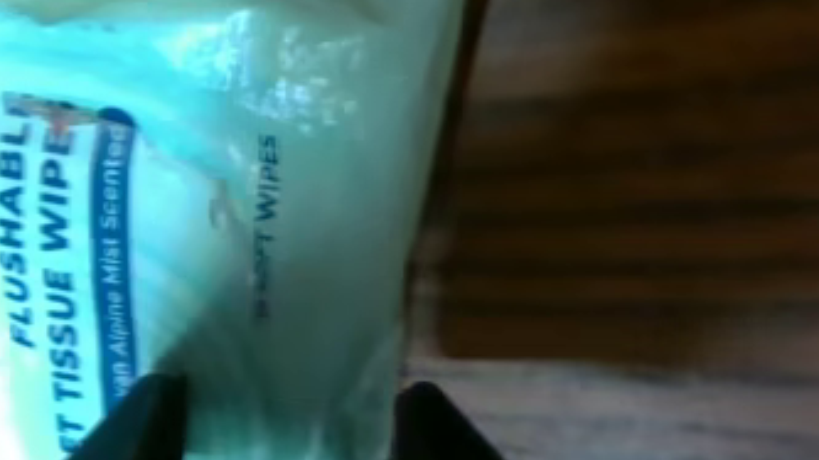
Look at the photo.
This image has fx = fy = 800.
1. The mint-green plastic pouch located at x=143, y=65: left or right of the hand? Use a full sentence.
The mint-green plastic pouch is positioned to the gripper's left.
2. How far away along the pointing direction is the mint-green plastic pouch from the gripper fingertips, in centimetres? Use a full sentence.
The forward offset of the mint-green plastic pouch from the gripper's fingertips along the gripper's pointing direction is 1.4 centimetres.
